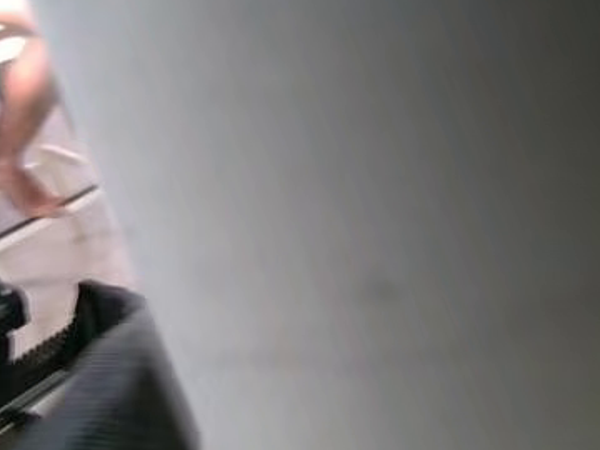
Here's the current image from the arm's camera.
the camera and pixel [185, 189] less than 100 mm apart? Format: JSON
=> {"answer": true}
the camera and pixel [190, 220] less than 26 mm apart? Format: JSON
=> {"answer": false}
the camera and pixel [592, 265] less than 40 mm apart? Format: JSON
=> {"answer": false}
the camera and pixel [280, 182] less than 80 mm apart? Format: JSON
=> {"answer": true}
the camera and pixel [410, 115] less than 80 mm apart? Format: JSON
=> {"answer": true}
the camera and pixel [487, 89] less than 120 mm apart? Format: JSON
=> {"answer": true}
